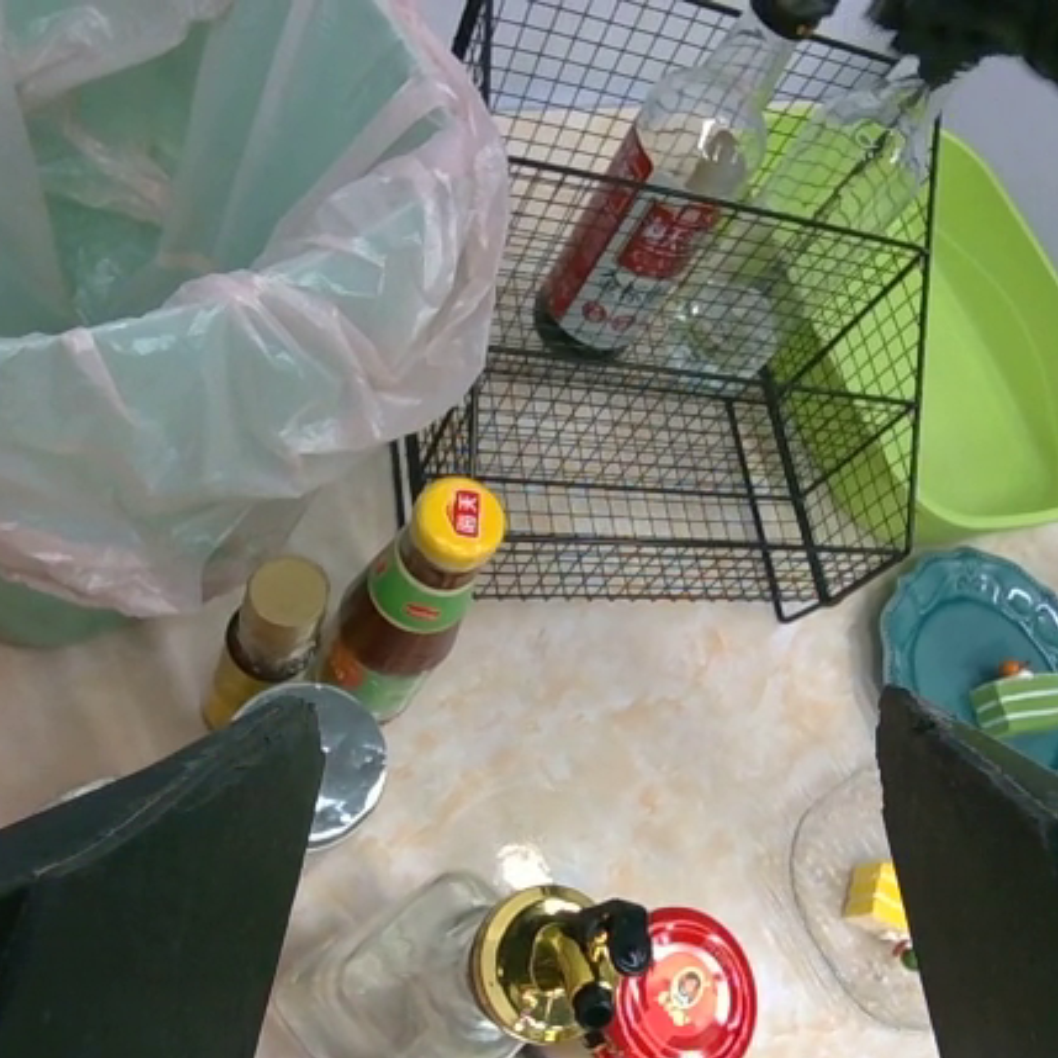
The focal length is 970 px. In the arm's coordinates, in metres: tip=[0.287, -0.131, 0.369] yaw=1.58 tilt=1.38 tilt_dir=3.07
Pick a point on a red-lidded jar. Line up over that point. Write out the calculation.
Red-lidded jar: pixel (681, 1029)
Going straight down, the gripper lands at: (378, 911)
Gap right in the image ≈ 0.123 m
Gap up in the image ≈ -0.027 m
Image right, in the arm's axes = (cos(yaw), sin(yaw)) = (cos(1.58), sin(1.58)) = (-0.009, 1.000)
Image up, in the arm's axes = (-sin(yaw), cos(yaw)) = (-1.000, -0.009)
Move = gap right × image right + gap up × image up = 0.123 × (-0.009, 1.000) + (-0.027) × (-1.000, -0.009) = (0.026, 0.123) m
Target = tip + move = (0.287, -0.131) + (0.026, 0.123) = (0.313, -0.008) m
Distance to move = √(0.026² + 0.123²) = 0.126 m
Lined up before the move (within 0.02 m)? 0.126 ≥ 0.02, so no
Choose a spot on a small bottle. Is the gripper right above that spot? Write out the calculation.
Small bottle: pixel (395, 627)
Going straight down, the gripper lands at: (378, 911)
Gap right in the image ≈ 0.001 m
Gap up in the image ≈ 0.116 m
Image right, in the arm's axes = (cos(yaw), sin(yaw)) = (cos(1.58), sin(1.58)) = (-0.009, 1.000)
Image up, in the arm's axes = (-sin(yaw), cos(yaw)) = (-1.000, -0.009)
Move = gap right × image right + gap up × image up = 0.001 × (-0.009, 1.000) + 0.116 × (-1.000, -0.009) = (-0.116, 0.000) m
Target = tip + move = (0.287, -0.131) + (-0.116, 0.000) = (0.171, -0.131) m
Distance to move = √((-0.116)² + 0.000²) = 0.116 m
Lined up (within 0.02 m)? 0.116 ≥ 0.02, so no
